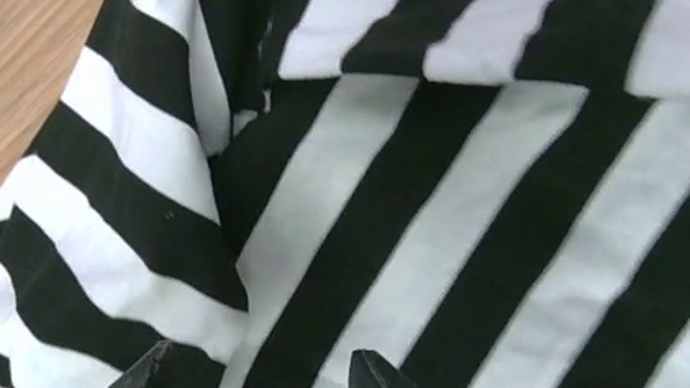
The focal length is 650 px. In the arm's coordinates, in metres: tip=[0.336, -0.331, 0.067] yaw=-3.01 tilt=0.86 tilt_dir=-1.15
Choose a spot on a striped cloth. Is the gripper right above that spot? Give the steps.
Striped cloth: pixel (471, 131)
Where the gripper would land: (317, 333)
Gap right in the image ≈ 0.044 m
Gap up in the image ≈ 0.058 m
Image right, in the arm's axes = (cos(yaw), sin(yaw)) = (cos(-3.01), sin(-3.01)) = (-0.991, -0.131)
Image up, in the arm's axes = (-sin(yaw), cos(yaw)) = (0.131, -0.991)
Move = gap right * image right + gap up * image up = 0.044 * (-0.991, -0.131) + 0.058 * (0.131, -0.991) = (-0.036, -0.063) m
Target = tip + move = (0.336, -0.331) + (-0.036, -0.063) = (0.300, -0.394) m
Length of the move = sqrt((-0.036)^2 + (-0.063)^2) = 0.073 m
Lined up (within 0.02 m)? 0.073 >= 0.02, so no
